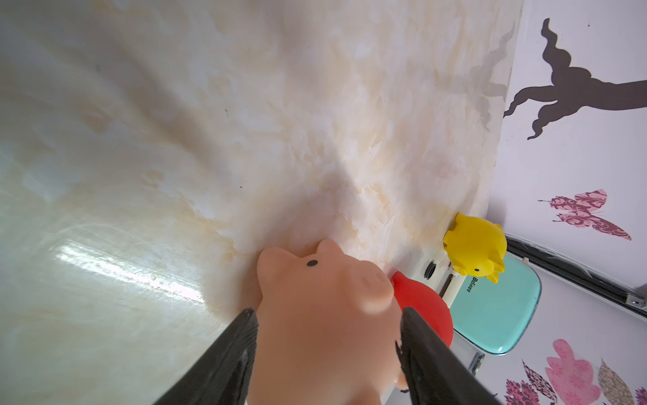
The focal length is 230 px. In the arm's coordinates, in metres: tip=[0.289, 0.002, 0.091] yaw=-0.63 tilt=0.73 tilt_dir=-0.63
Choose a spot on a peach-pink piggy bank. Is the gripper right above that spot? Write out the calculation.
Peach-pink piggy bank: pixel (329, 314)
Where the gripper would land: (244, 233)
Error right in the image ~ 0.012 m
Error up in the image ~ -0.018 m
Image right, in the arm's axes = (cos(yaw), sin(yaw)) = (cos(-0.63), sin(-0.63)) = (0.808, -0.589)
Image up, in the arm's axes = (-sin(yaw), cos(yaw)) = (0.589, 0.808)
Move = error right * image right + error up * image up = 0.012 * (0.808, -0.589) + (-0.018) * (0.589, 0.808) = (-0.001, -0.022) m
New position = tip + move = (0.289, 0.002) + (-0.001, -0.022) = (0.288, -0.020) m
Distance to move = sqrt((-0.001)**2 + (-0.022)**2) = 0.022 m
Lined up (within 0.02 m)? 0.022 >= 0.02, so no
